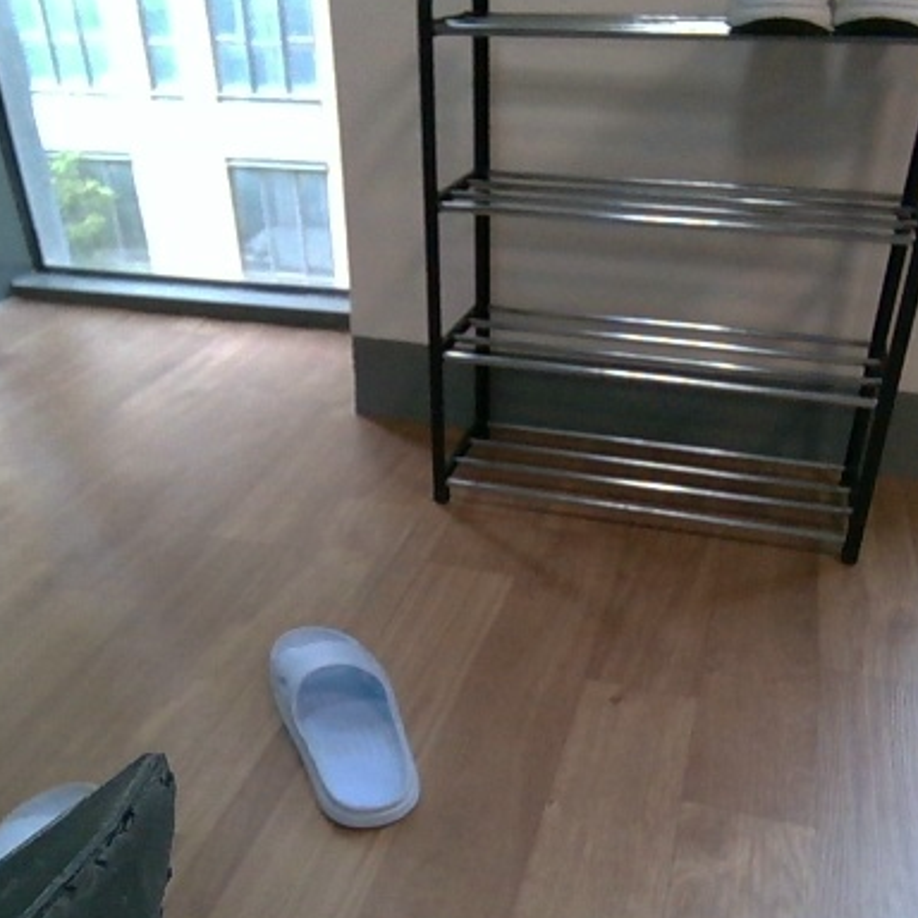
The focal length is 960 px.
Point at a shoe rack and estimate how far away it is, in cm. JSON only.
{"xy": [689, 484], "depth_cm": 127.3}
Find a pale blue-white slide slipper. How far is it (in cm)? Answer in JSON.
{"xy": [333, 692], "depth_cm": 88.4}
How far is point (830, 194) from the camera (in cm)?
110.2
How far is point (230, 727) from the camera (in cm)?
85.2
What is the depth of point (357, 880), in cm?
71.7
